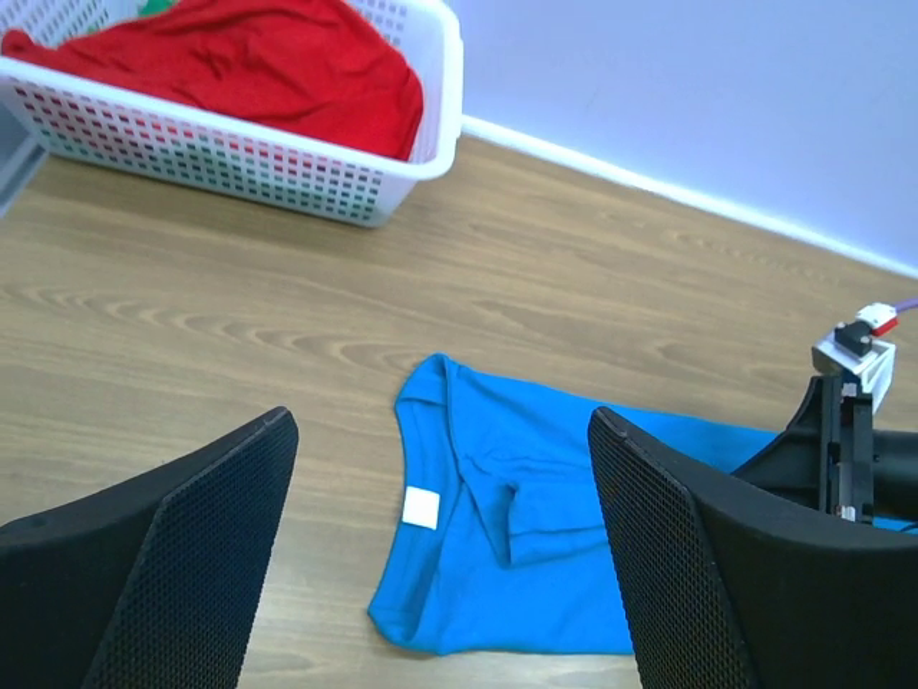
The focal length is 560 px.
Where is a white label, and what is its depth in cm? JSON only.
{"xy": [422, 503], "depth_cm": 38.2}
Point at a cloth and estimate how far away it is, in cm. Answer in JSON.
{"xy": [511, 573], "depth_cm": 37.8}
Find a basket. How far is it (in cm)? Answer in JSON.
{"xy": [88, 121], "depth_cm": 38.9}
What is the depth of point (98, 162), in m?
0.439
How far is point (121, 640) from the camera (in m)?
0.076
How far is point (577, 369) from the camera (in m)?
0.496
